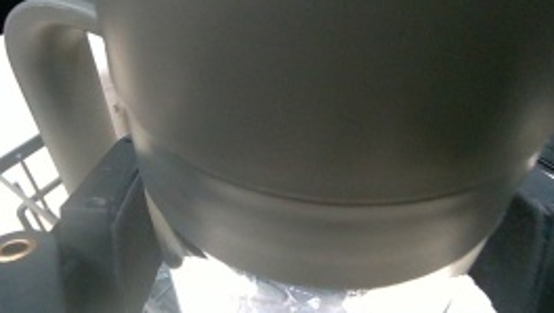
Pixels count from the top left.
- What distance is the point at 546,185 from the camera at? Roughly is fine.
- 8 cm.
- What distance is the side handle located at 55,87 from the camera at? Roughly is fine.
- 8 cm.
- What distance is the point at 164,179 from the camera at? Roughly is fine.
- 6 cm.
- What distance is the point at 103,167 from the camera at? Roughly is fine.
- 8 cm.
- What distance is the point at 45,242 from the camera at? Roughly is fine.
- 7 cm.
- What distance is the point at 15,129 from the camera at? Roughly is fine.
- 41 cm.
